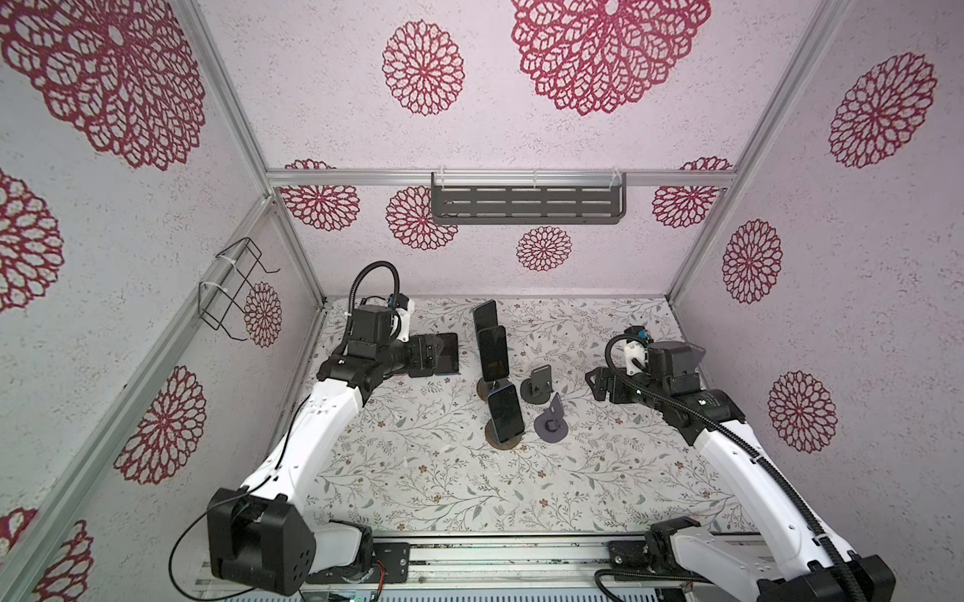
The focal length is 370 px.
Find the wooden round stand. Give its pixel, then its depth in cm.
(513, 441), 91.4 cm
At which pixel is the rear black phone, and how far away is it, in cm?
(486, 315), 100.5 cm
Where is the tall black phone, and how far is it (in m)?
(494, 354), 0.950 m
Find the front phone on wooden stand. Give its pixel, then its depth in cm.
(504, 407), 82.6 cm
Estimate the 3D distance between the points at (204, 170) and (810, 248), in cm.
125.7
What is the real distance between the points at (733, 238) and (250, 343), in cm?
128.6
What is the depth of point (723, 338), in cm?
107.2
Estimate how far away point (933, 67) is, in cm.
56.0
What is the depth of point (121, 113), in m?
0.58
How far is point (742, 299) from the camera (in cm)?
97.3
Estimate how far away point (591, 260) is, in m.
1.19
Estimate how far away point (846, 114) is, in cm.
69.2
